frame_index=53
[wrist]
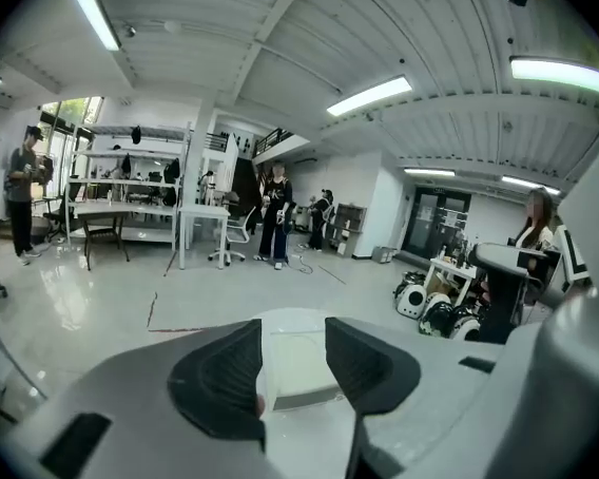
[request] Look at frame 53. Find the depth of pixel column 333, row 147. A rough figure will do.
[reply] Approximately 3.8 meters
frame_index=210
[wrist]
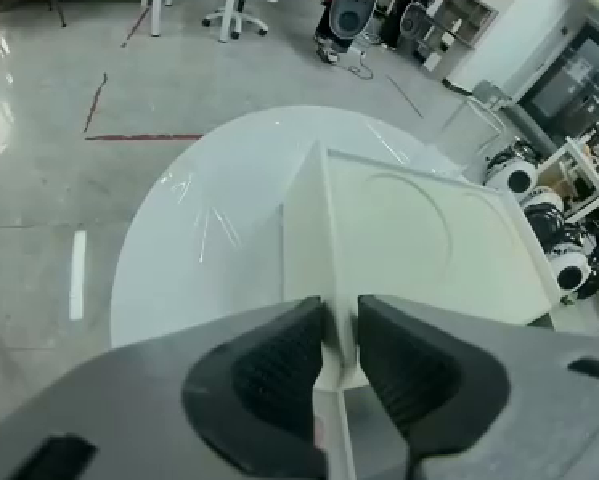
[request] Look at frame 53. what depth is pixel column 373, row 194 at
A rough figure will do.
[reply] Approximately 3.6 meters
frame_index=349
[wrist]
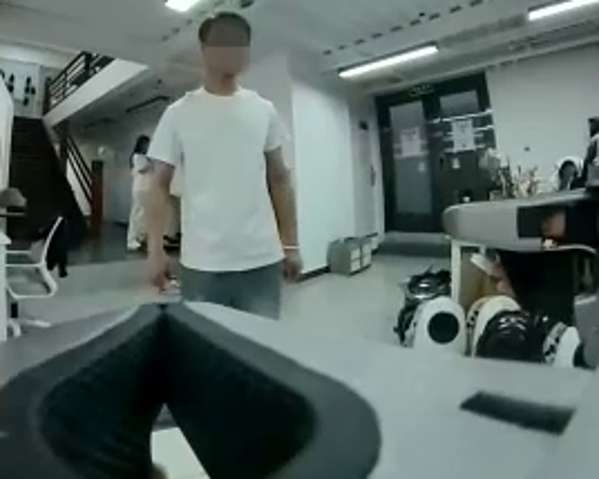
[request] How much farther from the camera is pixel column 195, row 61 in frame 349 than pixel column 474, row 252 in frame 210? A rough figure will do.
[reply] 3.6 meters
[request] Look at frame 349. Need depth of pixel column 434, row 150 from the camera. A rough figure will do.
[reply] Approximately 5.9 meters
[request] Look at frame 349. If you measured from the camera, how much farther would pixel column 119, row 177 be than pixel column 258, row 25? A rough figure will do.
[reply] Approximately 1.7 meters
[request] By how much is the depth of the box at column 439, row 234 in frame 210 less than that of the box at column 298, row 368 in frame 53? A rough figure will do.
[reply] 0.1 meters
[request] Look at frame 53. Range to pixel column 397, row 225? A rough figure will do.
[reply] Approximately 4.7 meters
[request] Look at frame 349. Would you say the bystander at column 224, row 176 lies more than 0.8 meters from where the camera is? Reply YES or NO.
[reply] YES
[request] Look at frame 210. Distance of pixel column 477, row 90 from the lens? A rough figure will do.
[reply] Approximately 2.7 meters
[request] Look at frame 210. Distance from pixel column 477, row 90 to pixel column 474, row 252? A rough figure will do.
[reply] Approximately 4.4 meters
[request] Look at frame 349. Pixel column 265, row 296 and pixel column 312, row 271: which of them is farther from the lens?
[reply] Pixel column 312, row 271
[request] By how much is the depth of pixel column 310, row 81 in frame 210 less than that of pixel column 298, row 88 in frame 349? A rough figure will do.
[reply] 2.5 meters
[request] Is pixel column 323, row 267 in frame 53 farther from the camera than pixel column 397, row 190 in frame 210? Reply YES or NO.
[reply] YES
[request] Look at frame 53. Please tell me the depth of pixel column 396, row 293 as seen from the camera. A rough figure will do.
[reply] Approximately 2.1 meters
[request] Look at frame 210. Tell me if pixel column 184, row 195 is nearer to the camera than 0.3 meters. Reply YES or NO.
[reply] YES
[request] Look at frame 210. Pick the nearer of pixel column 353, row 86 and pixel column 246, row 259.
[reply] Pixel column 246, row 259
